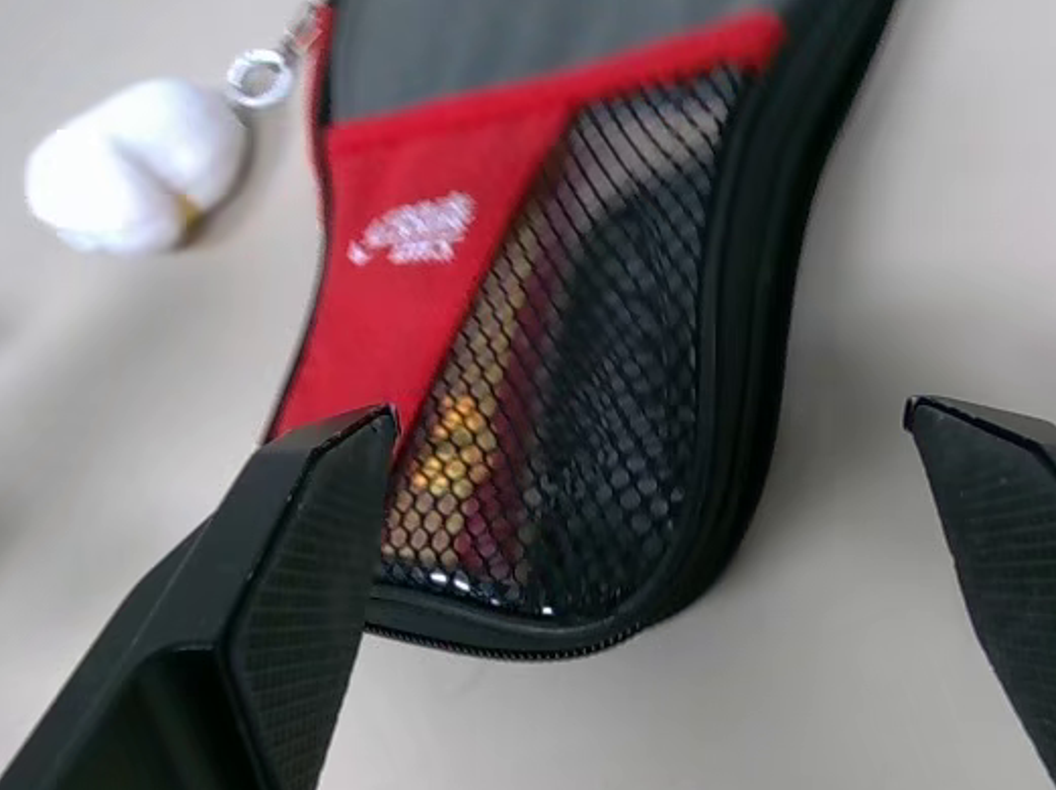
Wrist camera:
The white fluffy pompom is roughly 2.5in across.
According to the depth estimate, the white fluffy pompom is 9.6in from the camera.
